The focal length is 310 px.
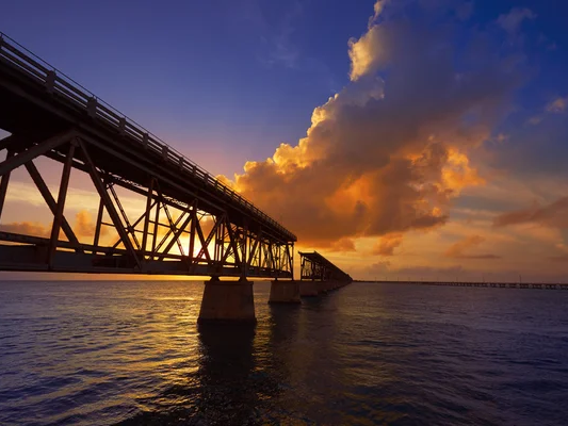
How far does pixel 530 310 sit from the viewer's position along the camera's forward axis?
2940 inches

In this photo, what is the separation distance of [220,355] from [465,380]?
1580 cm

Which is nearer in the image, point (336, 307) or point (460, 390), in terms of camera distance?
point (460, 390)

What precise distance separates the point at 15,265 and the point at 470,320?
59.8m

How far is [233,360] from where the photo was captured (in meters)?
20.8

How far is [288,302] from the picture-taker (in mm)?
69676

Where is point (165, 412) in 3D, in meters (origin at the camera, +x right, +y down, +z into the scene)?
(-4.76, 8.05, 12.32)

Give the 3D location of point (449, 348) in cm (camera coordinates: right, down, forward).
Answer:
(1453, 1197, 2699)

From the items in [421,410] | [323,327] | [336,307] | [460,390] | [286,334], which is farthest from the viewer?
[336,307]

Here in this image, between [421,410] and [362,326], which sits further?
[362,326]

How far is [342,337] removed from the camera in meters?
31.1

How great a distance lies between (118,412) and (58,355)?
14.0 metres

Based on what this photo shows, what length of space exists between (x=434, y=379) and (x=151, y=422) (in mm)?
15141

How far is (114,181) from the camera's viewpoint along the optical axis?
21.4m

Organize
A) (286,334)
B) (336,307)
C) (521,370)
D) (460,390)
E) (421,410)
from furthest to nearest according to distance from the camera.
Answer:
(336,307) > (286,334) > (521,370) > (460,390) > (421,410)

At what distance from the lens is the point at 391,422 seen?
12.0 metres

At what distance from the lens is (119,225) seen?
1603 cm

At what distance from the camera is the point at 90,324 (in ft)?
127

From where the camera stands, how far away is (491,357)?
2435 cm

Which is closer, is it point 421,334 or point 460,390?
point 460,390

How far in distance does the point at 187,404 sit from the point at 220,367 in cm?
598

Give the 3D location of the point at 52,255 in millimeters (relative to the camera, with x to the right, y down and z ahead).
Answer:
(-9936, 1817, 13143)

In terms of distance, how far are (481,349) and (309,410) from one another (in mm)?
22210
